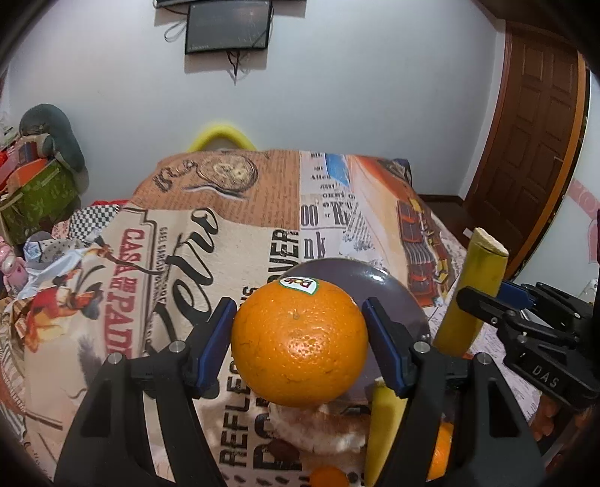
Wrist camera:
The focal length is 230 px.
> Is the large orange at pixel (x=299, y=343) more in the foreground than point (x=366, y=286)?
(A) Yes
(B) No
A
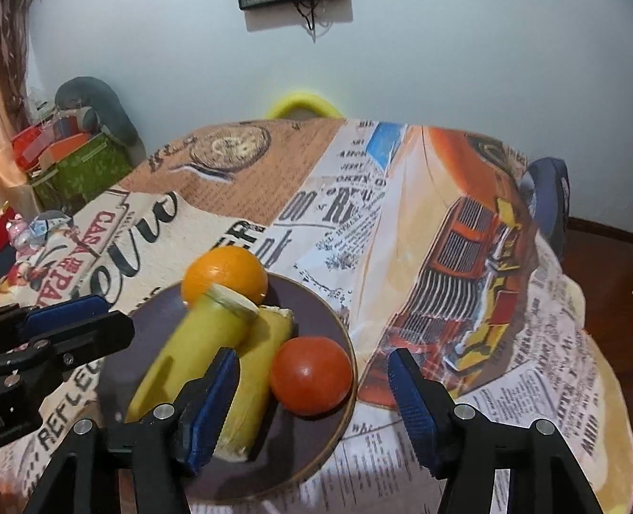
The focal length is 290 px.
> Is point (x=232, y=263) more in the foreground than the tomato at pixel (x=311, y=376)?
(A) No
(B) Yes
A
